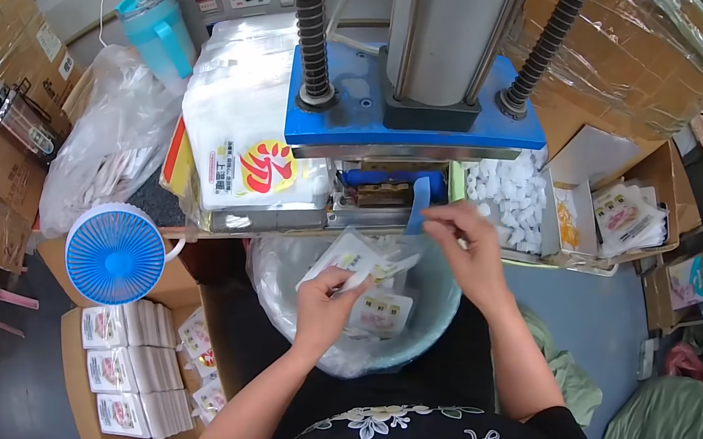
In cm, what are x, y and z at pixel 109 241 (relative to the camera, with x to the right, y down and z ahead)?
(-34.0, 3.2, 32.5)

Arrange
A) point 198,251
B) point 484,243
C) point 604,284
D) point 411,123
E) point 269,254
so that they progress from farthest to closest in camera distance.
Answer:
point 604,284, point 198,251, point 269,254, point 484,243, point 411,123

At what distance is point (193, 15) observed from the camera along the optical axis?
420 mm

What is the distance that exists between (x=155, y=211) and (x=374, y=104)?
43.0cm

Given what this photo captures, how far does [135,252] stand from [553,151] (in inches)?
25.65

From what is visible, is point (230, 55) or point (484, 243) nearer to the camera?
point (484, 243)

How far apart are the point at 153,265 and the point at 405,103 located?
1.408ft

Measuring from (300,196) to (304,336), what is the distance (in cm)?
19.7

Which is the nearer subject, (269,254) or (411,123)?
(411,123)

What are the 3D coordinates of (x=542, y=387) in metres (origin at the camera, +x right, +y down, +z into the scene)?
(0.234, 0.207, 0.273)

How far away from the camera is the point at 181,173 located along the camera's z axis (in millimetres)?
408

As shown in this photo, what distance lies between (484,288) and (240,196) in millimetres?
346

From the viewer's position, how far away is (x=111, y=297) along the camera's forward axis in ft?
1.118

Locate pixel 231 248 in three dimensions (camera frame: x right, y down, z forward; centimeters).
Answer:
(-32.0, 7.8, 76.2)

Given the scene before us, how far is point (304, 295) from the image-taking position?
0.348 metres

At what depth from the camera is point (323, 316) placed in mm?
335

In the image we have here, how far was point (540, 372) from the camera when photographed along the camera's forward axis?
27.8 centimetres

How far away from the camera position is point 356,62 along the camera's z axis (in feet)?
0.848

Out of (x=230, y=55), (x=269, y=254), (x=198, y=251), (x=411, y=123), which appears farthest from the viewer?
(x=198, y=251)

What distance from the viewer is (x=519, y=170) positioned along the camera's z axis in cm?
42.7

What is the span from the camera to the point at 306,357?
323 millimetres

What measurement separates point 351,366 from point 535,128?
1.433 ft

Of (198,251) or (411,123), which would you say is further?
(198,251)
